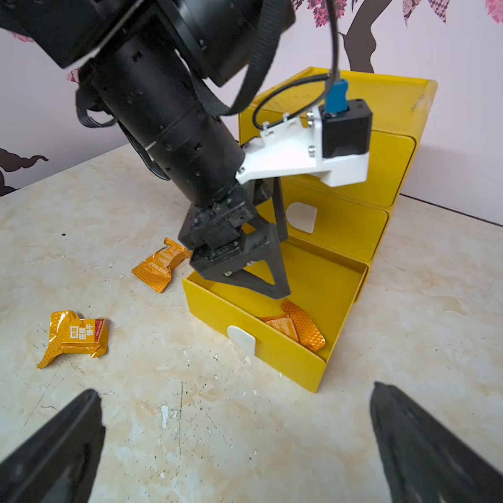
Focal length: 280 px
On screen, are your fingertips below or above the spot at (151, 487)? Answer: Above
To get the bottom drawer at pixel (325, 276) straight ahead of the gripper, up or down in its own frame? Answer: Down
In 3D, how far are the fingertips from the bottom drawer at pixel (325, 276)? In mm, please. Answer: 361 mm
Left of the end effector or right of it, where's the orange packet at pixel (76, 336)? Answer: Left
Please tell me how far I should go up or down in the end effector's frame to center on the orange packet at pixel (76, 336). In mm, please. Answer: 162 mm down
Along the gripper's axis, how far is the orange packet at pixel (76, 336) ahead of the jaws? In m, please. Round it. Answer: 0.20 m
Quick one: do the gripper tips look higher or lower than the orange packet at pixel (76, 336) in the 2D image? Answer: Lower
